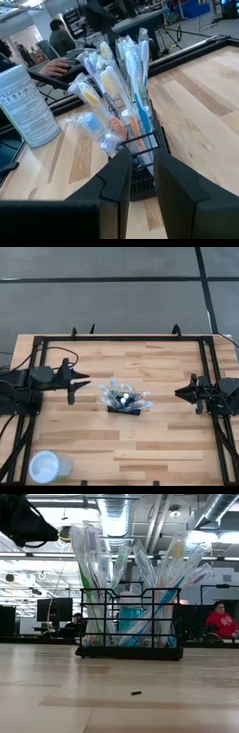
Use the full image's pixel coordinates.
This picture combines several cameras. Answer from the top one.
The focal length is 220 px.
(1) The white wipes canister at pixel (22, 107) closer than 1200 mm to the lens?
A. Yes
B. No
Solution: A.
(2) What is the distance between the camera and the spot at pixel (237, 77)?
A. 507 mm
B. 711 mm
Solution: A.
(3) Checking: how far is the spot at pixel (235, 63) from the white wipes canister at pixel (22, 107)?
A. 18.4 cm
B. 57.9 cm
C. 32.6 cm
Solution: B.
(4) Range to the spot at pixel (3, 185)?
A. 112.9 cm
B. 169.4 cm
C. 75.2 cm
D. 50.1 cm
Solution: D.
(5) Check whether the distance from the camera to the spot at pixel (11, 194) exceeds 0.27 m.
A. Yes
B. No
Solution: A.
